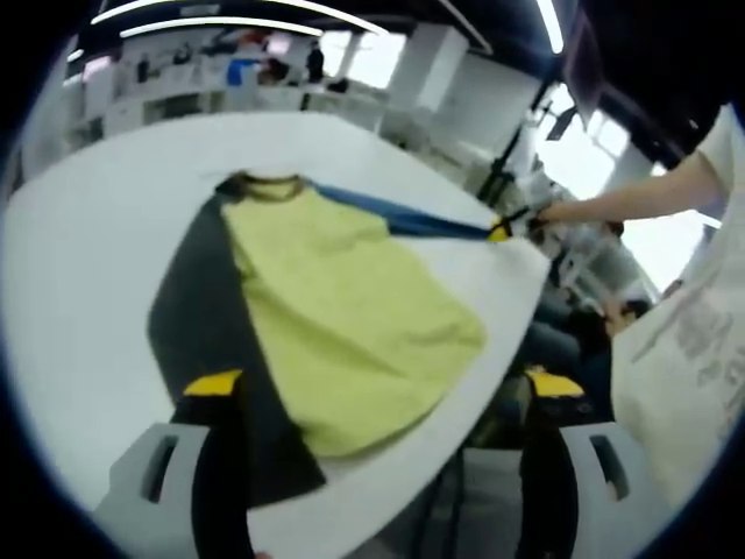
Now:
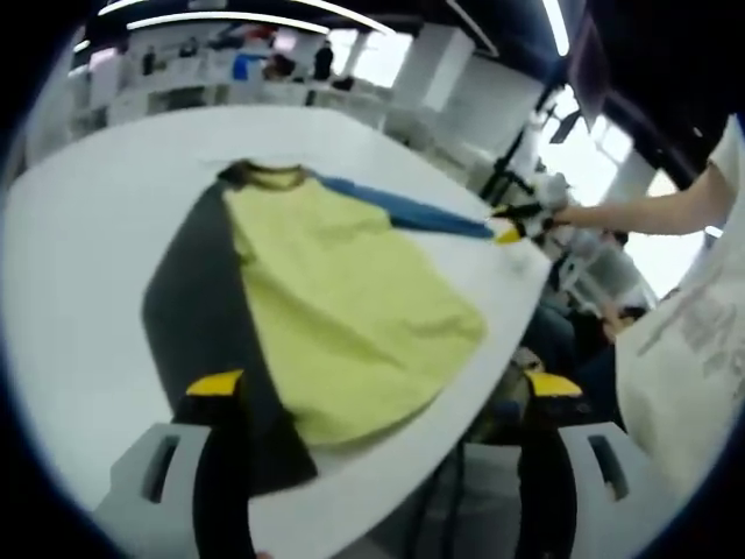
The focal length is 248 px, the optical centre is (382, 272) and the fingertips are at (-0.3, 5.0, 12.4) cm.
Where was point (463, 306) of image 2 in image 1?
[462, 313]
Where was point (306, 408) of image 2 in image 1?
[314, 421]
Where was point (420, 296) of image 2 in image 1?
[419, 304]
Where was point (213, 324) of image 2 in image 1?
[218, 341]
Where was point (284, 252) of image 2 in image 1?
[284, 265]
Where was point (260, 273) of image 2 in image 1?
[261, 289]
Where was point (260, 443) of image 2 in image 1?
[261, 447]
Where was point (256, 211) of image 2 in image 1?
[255, 224]
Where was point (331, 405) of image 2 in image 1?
[337, 418]
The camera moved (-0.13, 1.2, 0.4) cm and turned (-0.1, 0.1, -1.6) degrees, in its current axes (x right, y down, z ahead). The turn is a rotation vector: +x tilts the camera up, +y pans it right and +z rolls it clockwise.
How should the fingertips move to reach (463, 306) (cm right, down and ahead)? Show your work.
Same point in image 1: (462, 313)
Lens distortion: small
With the camera's turn undone = (462, 313) rotated by (0.1, -0.1, 1.6) degrees = (460, 315)
Disparity in y = 315 - 306 = 9 px, too small to triangulate
Estimated depth ≈ 31.1 cm
Right of the camera ≈ 10.7 cm
Down from the camera ≈ 4.6 cm
From the fingertips = (right, down, depth) - fingertips = (10.7, 4.6, 31.1) - (-0.3, 5.0, 12.4) = (11.0, -0.4, 18.7) cm
Between the fingers? no
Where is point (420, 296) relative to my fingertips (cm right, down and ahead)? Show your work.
Same point in image 1: (419, 304)
Lens distortion: small
With the camera's turn undone = (419, 304) rotated by (0.1, -0.1, 1.6) degrees = (418, 305)
Disparity in y = 305 - 296 = 9 px, too small to triangulate
Estimated depth ≈ 30.2 cm
Right of the camera = (x - centre x) · depth / focal length = (420 - 382) · 30.2 / 248 = 4.6 cm
Down from the camera = (y - centre y) · depth / focal length = (296 - 272) · 30.2 / 248 = 2.9 cm
From the fingertips = (right, down, depth) - fingertips = (4.6, 2.9, 30.2) - (-0.3, 5.0, 12.4) = (4.9, -2.1, 17.8) cm
Between the fingers? no
